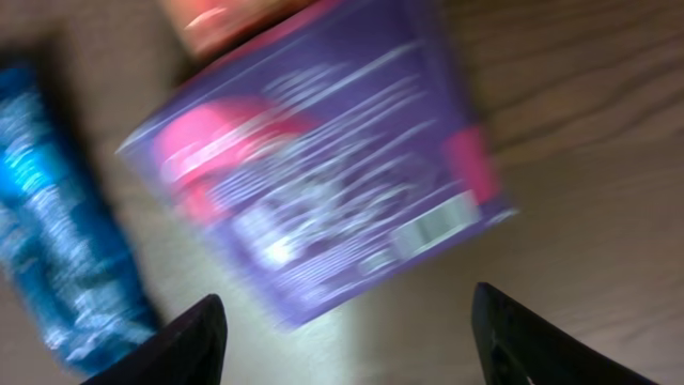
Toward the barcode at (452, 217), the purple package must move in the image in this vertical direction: down.
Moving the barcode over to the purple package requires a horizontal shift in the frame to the left.
